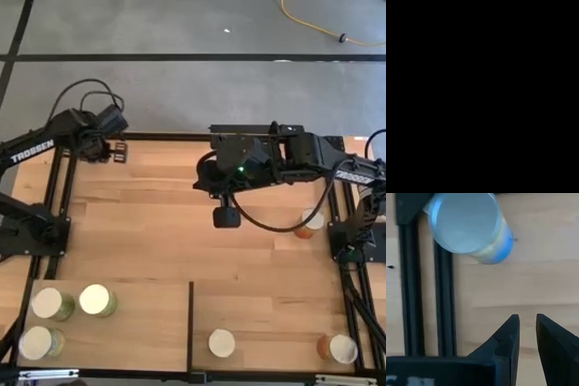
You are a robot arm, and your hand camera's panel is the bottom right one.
Given 20 inches, is the black rail seen at (412, 289) nearer the camera than that?
yes
The point at (578, 269) — depth? No need to be exact.
approx. 9 inches
Depth estimate for the point at (520, 266), please. No need to be exact.
approx. 10 inches
distance from camera to the point at (494, 312)? No need to be exact.
approx. 10 inches
Which sits further from the lens, the point at (509, 281) or the point at (488, 242)?
the point at (509, 281)
